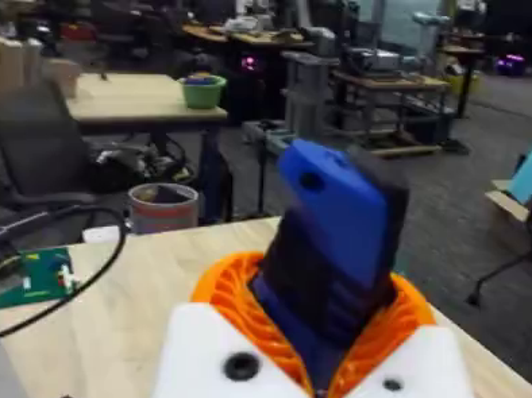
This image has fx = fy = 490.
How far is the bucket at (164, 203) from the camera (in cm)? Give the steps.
Physical size ≈ 14.9 cm
Edge pixels: (130, 209), (199, 209)
Size in the image = 199 − 130 = 69 px
Depth = focal length × physical size / size in the image = 490 × 14.9 / 69 = 105.8 cm
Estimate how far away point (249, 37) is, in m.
4.648
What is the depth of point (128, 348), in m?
0.672
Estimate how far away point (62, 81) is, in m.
2.264
